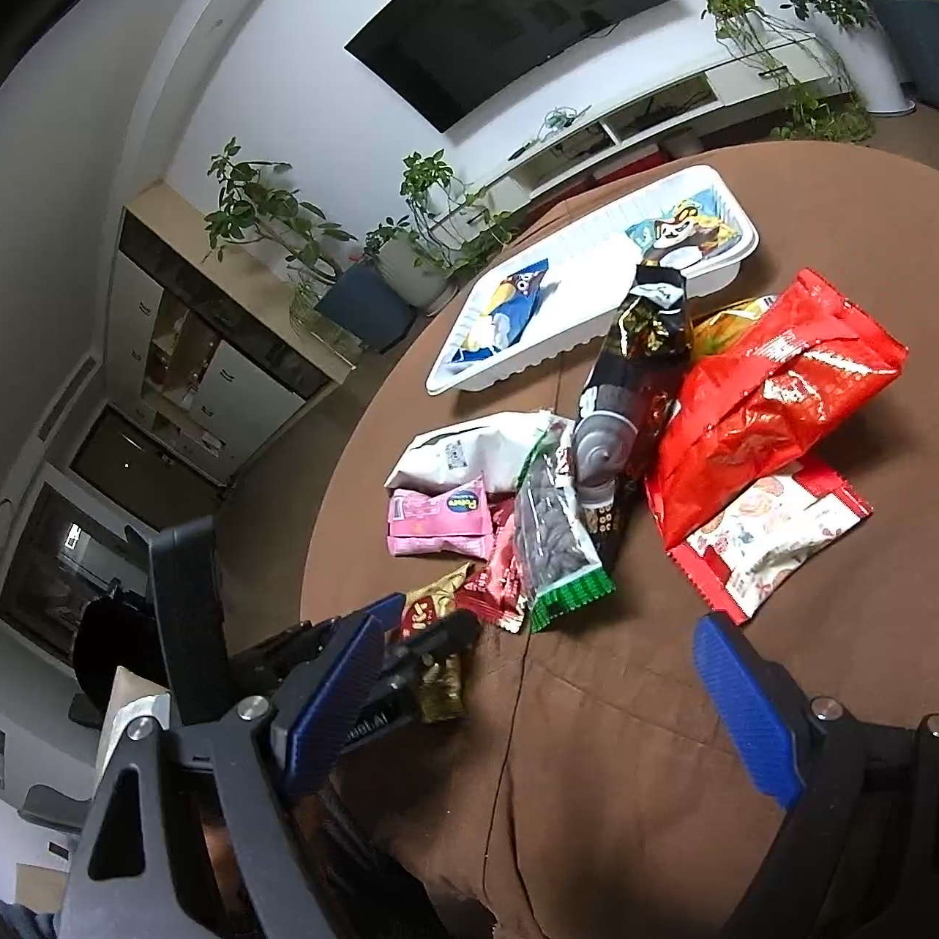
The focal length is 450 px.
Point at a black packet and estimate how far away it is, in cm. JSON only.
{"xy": [634, 382], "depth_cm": 18.2}
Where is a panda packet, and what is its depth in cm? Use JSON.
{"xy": [687, 233], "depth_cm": 25.5}
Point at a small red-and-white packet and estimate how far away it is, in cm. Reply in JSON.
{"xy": [784, 517], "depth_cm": 14.6}
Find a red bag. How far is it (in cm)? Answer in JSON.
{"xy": [756, 405], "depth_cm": 14.8}
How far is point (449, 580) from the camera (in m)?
0.253
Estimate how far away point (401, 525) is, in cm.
29.8
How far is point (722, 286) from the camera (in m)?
0.250
